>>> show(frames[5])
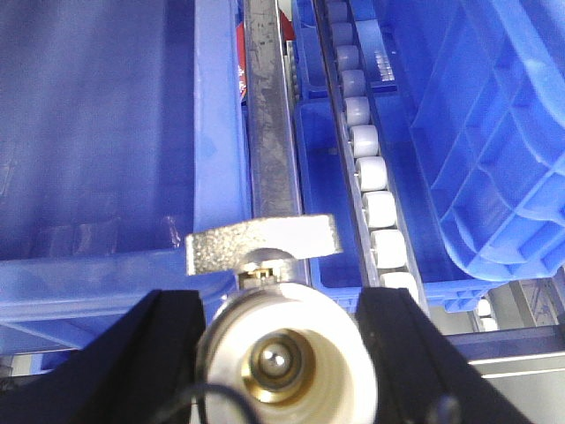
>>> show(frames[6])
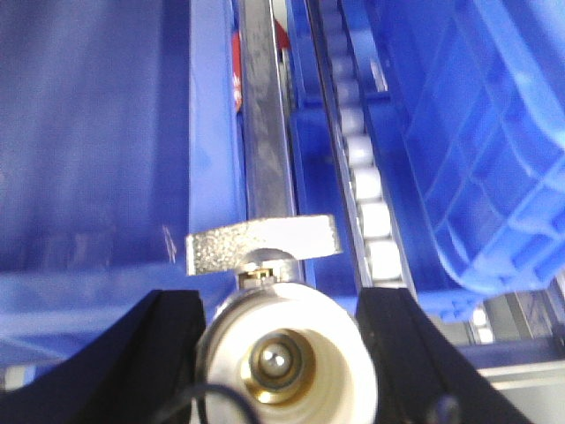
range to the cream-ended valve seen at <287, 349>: 9.8 centimeters
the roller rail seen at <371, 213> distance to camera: 37.8 centimeters
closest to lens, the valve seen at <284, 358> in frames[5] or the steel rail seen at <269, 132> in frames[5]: the valve
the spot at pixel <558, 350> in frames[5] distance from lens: 29.0 centimeters
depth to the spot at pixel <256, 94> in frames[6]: 37.2 centimeters
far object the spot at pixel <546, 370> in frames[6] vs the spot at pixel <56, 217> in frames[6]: the spot at pixel <56, 217> in frames[6]
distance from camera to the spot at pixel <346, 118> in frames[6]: 43.2 centimeters
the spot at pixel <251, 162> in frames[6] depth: 33.5 centimeters
